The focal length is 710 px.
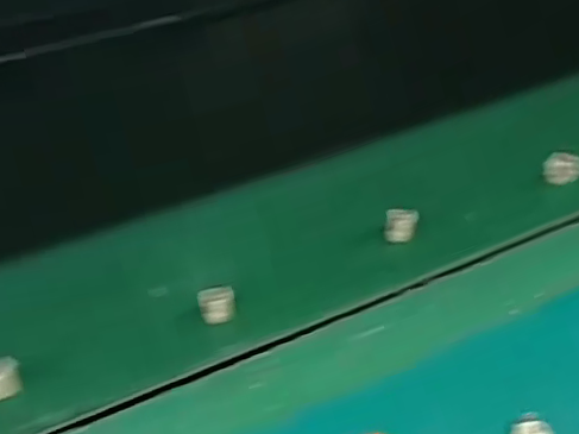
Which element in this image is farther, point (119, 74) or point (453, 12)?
point (453, 12)

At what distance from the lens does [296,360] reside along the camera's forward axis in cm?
46.6

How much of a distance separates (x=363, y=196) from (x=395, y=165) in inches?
1.59

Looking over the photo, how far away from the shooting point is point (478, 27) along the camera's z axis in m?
1.307

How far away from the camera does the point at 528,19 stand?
1.249 m

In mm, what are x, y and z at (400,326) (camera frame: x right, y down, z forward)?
(75, 74, 479)

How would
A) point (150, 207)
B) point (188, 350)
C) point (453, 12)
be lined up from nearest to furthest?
1. point (188, 350)
2. point (150, 207)
3. point (453, 12)

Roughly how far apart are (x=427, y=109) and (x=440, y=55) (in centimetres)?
10.9

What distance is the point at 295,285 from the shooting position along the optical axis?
586 mm

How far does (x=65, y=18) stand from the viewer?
52.33 inches

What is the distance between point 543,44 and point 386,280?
0.832 m

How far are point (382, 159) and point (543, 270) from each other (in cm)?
18.6

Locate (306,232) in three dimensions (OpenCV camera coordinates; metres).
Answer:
(0.014, 0.013, 0.607)

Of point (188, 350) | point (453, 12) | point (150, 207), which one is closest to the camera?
point (188, 350)

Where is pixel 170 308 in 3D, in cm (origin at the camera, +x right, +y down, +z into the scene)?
(-7.8, 6.0, 46.8)

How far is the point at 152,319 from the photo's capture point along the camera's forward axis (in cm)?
46.3

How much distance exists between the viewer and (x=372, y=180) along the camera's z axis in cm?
62.4

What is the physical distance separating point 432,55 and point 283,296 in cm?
89.6

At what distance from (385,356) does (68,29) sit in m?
1.070

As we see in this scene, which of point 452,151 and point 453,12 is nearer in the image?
point 452,151

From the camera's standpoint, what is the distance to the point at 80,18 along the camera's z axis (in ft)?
4.409

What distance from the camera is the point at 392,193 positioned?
61.6 centimetres

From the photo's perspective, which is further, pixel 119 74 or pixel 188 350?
pixel 119 74
